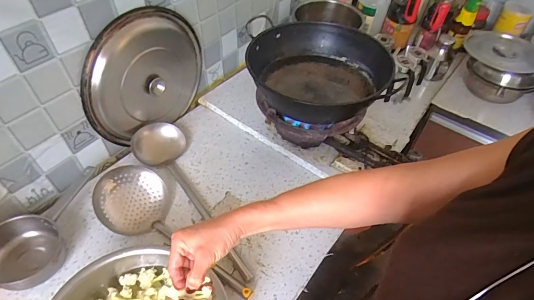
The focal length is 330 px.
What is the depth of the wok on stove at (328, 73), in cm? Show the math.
Opposite edges: (246, 67), (395, 67)
Real span ≈ 38.4 cm
Apparent span = 395 - 246 = 149 px
Depth = focal length * real span / apparent span = 330 * 38.4 / 149 = 85.0 cm
